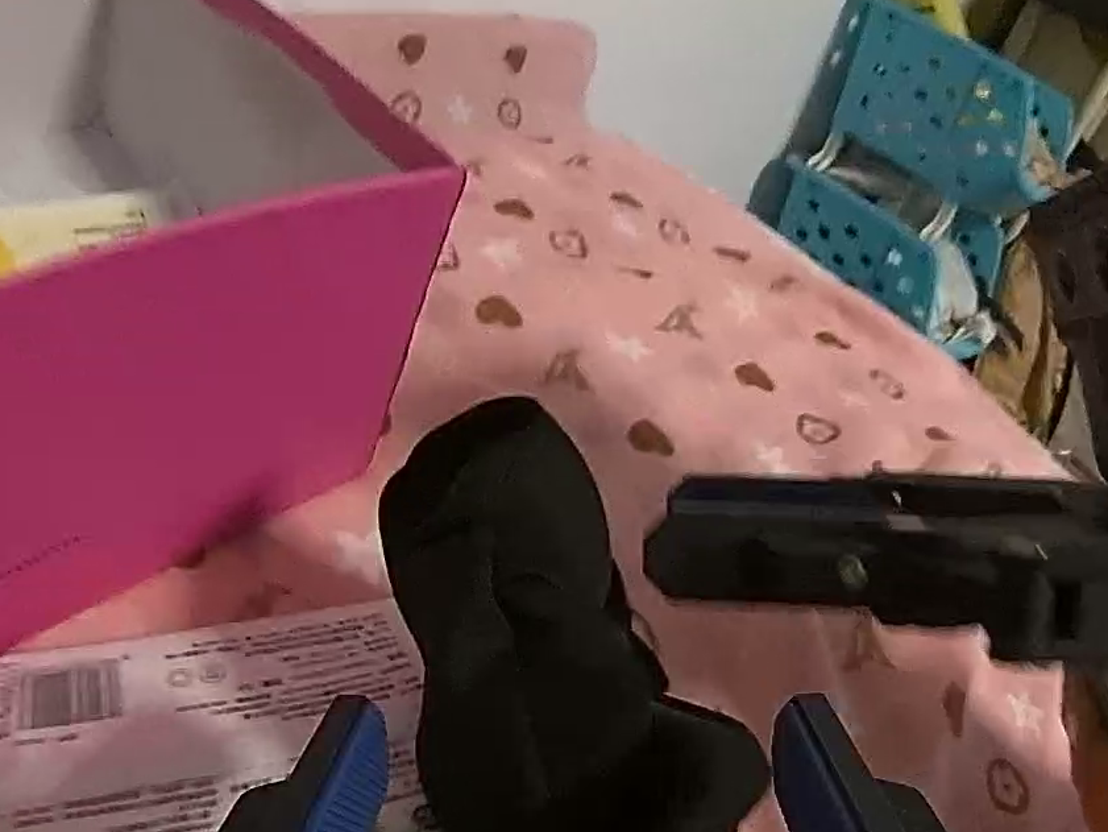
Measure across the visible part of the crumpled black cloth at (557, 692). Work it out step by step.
True span ≈ 4.5 cm
Opposite edges: (419, 777), (644, 640)
Span in the image = √((644 − 419)² + (777 − 640)²) = 263 px
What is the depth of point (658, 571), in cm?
15.7
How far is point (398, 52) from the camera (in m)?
0.394
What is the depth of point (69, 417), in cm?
13.3
